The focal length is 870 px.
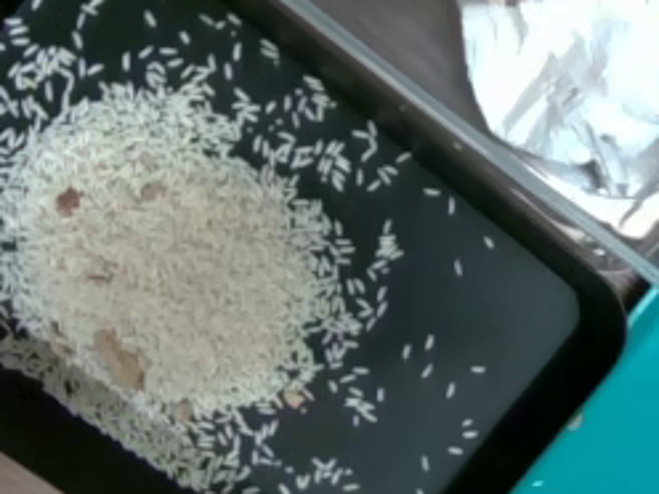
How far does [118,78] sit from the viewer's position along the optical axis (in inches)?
14.23

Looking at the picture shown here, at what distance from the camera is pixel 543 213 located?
0.347 m

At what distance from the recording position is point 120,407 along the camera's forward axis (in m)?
0.374

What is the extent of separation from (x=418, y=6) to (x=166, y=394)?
18.6cm

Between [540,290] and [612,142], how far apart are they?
0.234 feet

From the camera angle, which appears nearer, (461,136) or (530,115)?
(530,115)

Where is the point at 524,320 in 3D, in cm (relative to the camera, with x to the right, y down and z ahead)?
(8.2, 3.1, 35.6)

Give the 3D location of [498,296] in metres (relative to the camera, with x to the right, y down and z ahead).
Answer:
(0.071, 0.021, 0.356)

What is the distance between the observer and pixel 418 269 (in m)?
0.358

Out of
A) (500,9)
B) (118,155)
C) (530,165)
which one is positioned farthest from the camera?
(118,155)

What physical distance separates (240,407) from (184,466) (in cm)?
3.4

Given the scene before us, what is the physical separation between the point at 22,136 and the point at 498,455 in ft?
0.744

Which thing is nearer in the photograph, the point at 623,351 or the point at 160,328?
the point at 623,351

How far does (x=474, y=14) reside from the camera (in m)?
0.310

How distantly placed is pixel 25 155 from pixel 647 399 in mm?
269

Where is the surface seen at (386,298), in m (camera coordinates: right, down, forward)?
(0.025, 0.022, 0.361)

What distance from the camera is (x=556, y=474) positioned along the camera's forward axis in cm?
36.1

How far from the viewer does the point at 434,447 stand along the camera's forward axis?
365 mm

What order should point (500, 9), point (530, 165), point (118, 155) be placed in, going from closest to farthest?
1. point (500, 9)
2. point (530, 165)
3. point (118, 155)

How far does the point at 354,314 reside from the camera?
1.188 ft

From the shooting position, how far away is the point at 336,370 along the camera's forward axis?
0.365m

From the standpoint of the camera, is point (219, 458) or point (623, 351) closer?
point (623, 351)

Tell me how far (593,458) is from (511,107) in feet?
0.511
